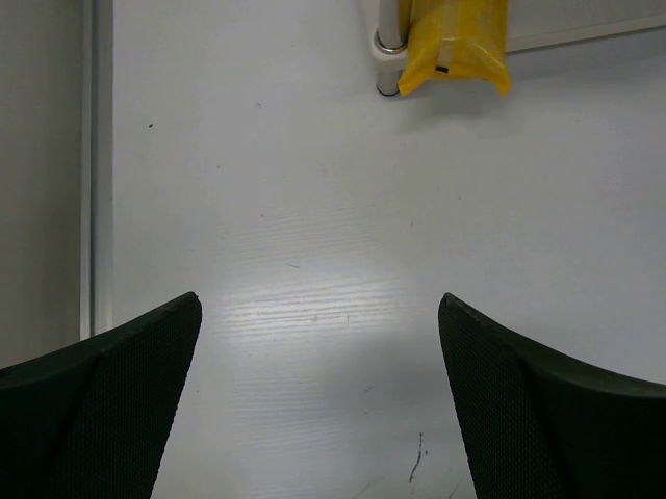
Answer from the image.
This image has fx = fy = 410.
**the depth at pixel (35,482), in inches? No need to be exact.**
3

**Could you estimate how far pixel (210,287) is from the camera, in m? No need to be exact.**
0.38

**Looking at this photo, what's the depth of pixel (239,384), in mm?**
363

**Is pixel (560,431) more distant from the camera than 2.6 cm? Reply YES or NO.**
YES

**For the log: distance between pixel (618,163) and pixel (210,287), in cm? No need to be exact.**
39

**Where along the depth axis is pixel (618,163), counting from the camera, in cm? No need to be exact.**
37

